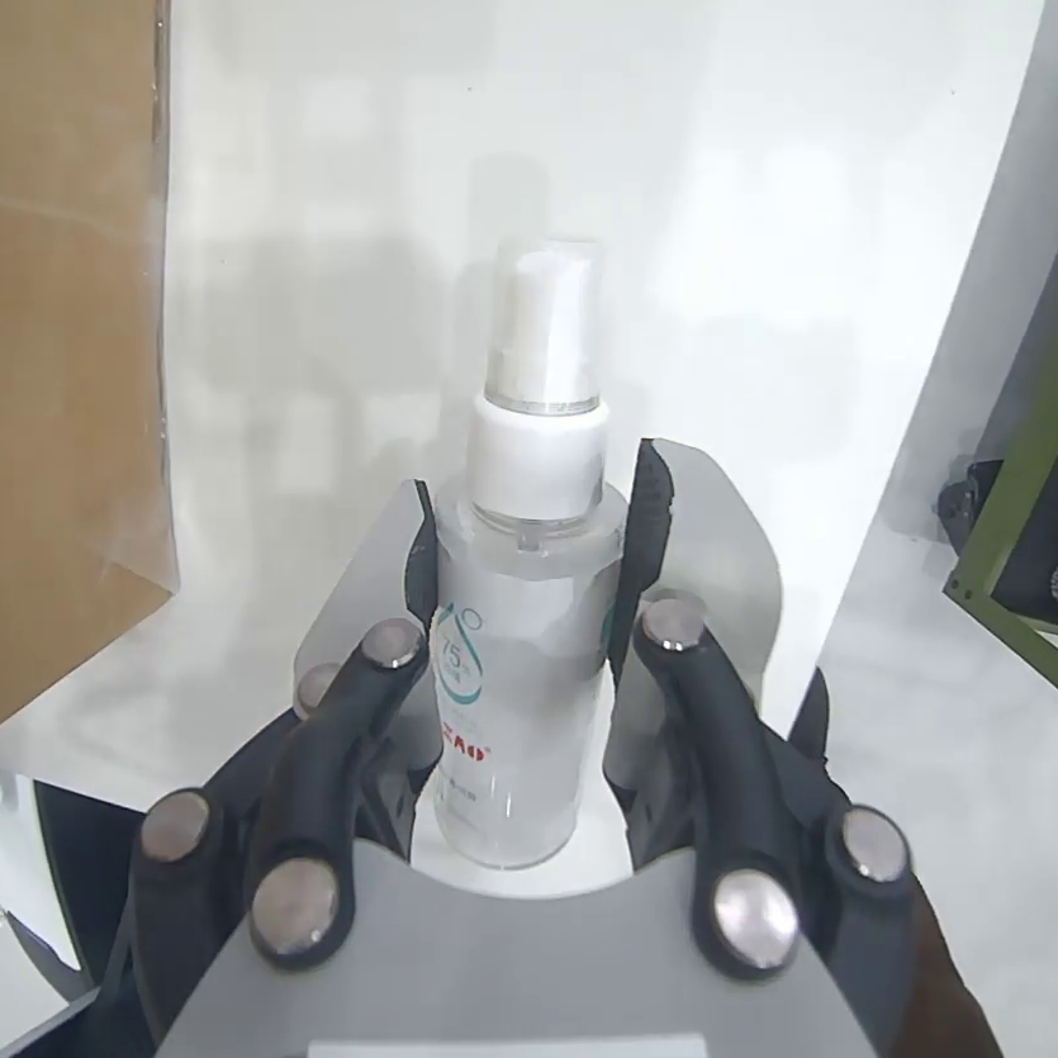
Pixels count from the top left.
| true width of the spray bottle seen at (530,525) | 1.3 inches |
